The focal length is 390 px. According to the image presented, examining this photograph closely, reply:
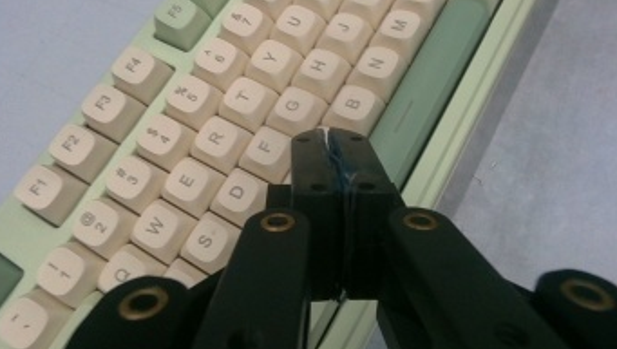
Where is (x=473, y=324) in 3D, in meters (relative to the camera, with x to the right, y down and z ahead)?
(0.023, 0.021, 0.053)

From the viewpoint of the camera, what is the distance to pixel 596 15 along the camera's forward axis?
0.172 meters

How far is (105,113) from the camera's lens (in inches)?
5.81

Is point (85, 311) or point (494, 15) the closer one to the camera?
point (85, 311)

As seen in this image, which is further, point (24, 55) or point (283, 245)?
point (24, 55)

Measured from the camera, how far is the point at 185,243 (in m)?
0.130

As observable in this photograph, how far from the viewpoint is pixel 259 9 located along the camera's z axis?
0.163m

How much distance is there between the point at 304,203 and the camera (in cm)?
8.2

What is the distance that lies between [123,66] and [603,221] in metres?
0.187

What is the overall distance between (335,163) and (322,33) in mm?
78

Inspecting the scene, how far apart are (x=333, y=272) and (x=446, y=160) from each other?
7.1 cm

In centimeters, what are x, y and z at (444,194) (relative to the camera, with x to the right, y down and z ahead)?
(5.2, 0.8, 15.2)

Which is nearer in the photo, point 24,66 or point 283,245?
point 283,245

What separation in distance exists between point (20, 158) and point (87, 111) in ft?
0.263

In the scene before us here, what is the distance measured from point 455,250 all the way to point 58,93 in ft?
0.718

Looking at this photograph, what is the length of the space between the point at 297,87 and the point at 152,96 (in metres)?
0.058

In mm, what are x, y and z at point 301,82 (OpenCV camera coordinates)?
(-3, -34, 148)

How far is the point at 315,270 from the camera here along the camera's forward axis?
0.085m

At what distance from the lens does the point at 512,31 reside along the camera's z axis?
0.502 feet

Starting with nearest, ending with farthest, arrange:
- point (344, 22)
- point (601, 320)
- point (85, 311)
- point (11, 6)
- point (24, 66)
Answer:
point (601, 320), point (85, 311), point (344, 22), point (24, 66), point (11, 6)

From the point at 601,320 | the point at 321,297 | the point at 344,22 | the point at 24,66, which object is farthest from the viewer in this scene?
the point at 24,66

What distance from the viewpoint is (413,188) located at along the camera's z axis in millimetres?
133

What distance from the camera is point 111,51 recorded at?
21.4 centimetres
